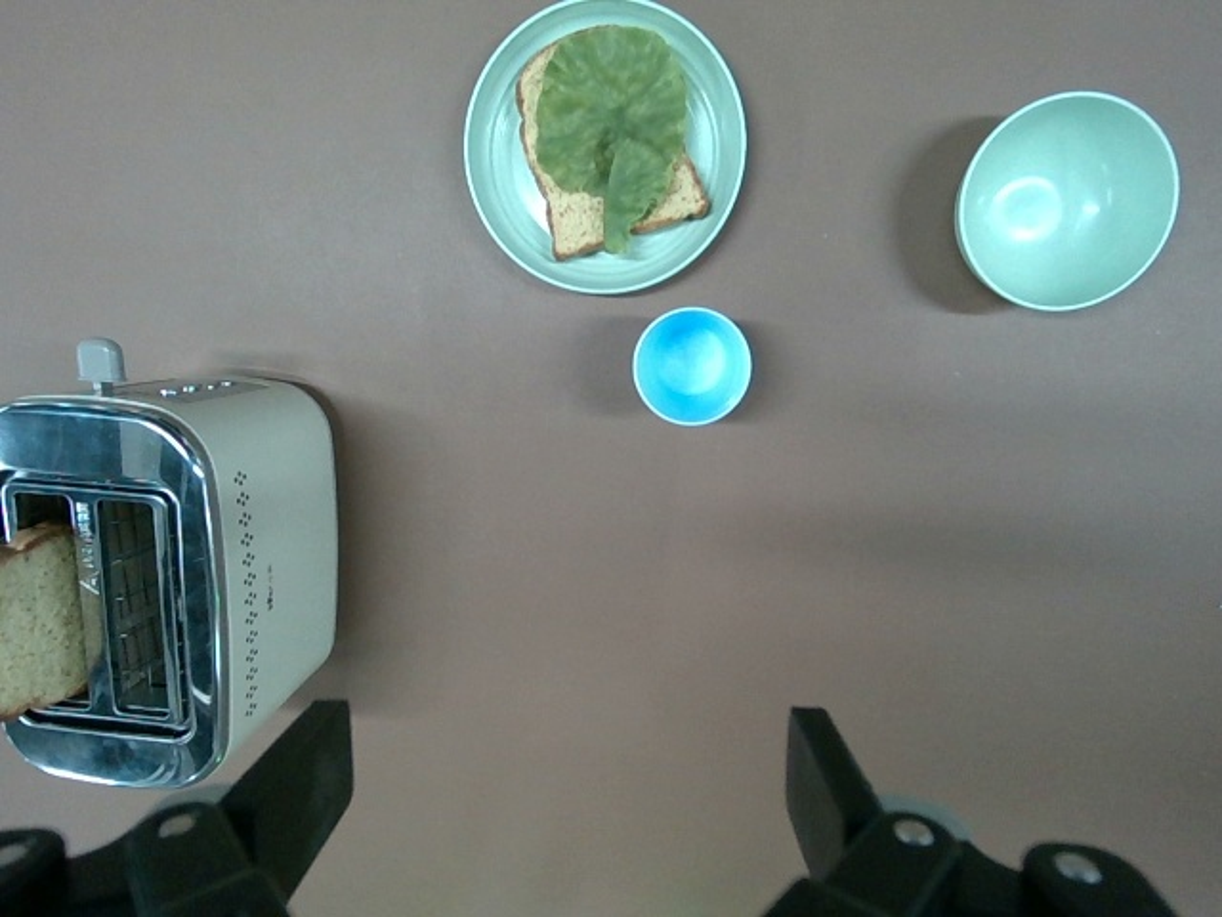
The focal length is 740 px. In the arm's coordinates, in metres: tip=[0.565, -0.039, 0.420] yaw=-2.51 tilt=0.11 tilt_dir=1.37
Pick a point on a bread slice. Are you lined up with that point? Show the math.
Bread slice: at (39, 619)
Going straight down, the gripper lands at: (647, 459)
Gap right in the image ≈ -0.358 m
Gap up in the image ≈ -0.066 m
Image right, in the arm's axes = (cos(yaw), sin(yaw)) = (cos(-2.51), sin(-2.51)) = (-0.807, -0.590)
Image up, in the arm's axes = (-sin(yaw), cos(yaw)) = (0.590, -0.807)
Move = gap right · image right + gap up · image up = -0.358 · (-0.807, -0.590) + (-0.066) · (0.590, -0.807) = (0.250, 0.264) m
Target = tip + move = (0.565, -0.039) + (0.250, 0.264) = (0.815, 0.225) m
Length of the move = √(0.250² + 0.264²) = 0.364 m
Lined up (within 0.02 m)? 0.364 ≥ 0.02, so no
